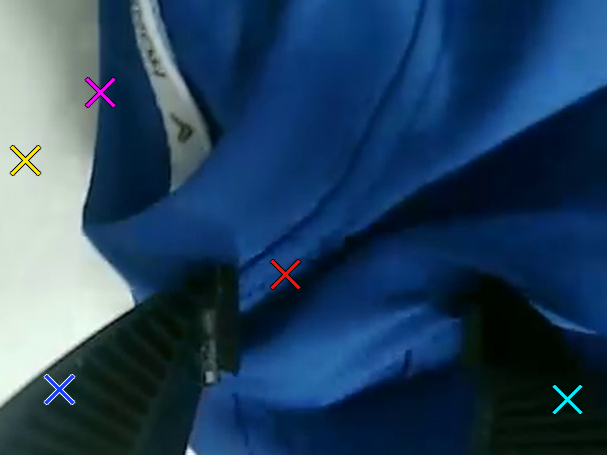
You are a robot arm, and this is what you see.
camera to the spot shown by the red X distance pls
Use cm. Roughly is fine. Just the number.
13
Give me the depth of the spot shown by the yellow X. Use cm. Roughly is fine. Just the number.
14
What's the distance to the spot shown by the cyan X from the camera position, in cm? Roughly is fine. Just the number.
10
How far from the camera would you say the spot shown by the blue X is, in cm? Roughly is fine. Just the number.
10
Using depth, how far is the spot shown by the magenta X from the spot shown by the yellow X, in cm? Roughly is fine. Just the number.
2
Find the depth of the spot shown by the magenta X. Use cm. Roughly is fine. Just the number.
13
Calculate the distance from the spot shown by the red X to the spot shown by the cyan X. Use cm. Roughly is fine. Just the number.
5
